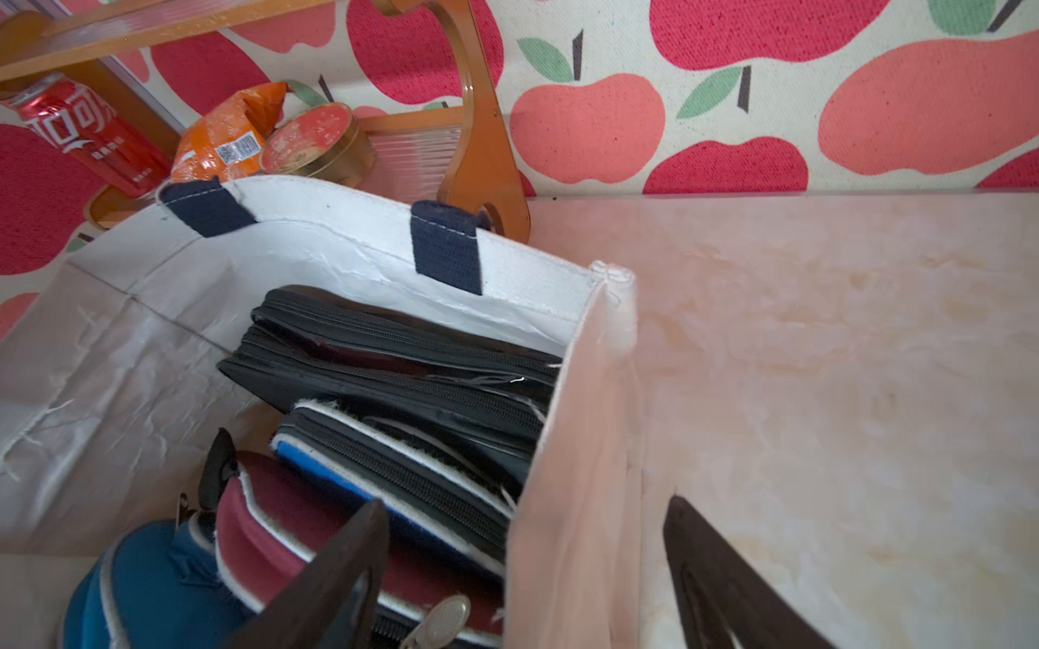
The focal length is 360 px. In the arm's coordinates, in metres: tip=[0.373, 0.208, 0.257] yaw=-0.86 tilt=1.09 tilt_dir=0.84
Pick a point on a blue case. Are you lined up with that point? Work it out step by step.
Blue case: at (138, 582)
Going straight down, the gripper lands at: (595, 566)
Error right in the image ≈ -0.209 m
Error up in the image ≈ -0.013 m
Image right, in the arm's axes = (cos(yaw), sin(yaw)) = (cos(-0.86), sin(-0.86)) = (0.652, -0.758)
Image up, in the arm's axes = (-sin(yaw), cos(yaw)) = (0.758, 0.652)
Move = error right · image right + error up · image up = -0.209 · (0.652, -0.758) + (-0.013) · (0.758, 0.652) = (-0.146, 0.150) m
Target = tip + move = (0.373, 0.208) + (-0.146, 0.150) = (0.227, 0.358) m
Length of the move = √((-0.146)² + 0.150²) = 0.209 m
Lined up (within 0.02 m)? 0.209 ≥ 0.02, so no
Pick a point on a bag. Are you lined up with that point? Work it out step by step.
Bag: at (117, 397)
Going straight down, the gripper lands at: (595, 566)
Error right in the image ≈ -0.256 m
Error up in the image ≈ 0.071 m
Image right, in the arm's axes = (cos(yaw), sin(yaw)) = (cos(-0.86), sin(-0.86)) = (0.652, -0.758)
Image up, in the arm's axes = (-sin(yaw), cos(yaw)) = (0.758, 0.652)
Move = error right · image right + error up · image up = -0.256 · (0.652, -0.758) + 0.071 · (0.758, 0.652) = (-0.113, 0.240) m
Target = tip + move = (0.373, 0.208) + (-0.113, 0.240) = (0.260, 0.448) m
Length of the move = √((-0.113)² + 0.240²) = 0.265 m
Lined up (within 0.02 m)? 0.265 ≥ 0.02, so no
